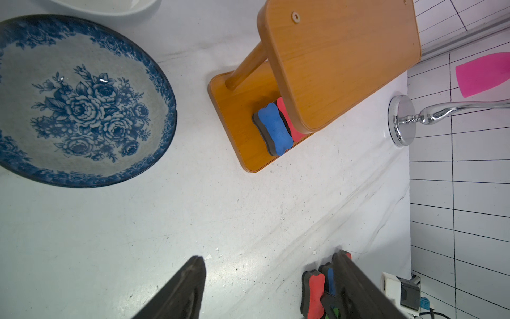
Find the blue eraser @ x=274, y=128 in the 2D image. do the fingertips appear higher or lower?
Lower

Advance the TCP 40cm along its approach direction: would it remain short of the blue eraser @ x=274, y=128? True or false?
False

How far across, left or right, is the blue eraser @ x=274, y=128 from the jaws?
1.6cm to the right

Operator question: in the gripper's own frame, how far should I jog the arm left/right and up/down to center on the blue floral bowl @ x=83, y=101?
16.8cm to the left, 5.8cm up

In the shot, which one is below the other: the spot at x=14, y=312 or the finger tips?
The spot at x=14, y=312

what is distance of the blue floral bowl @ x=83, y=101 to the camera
Approx. 16.5cm

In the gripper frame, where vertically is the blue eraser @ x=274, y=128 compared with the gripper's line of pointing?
0.9cm up

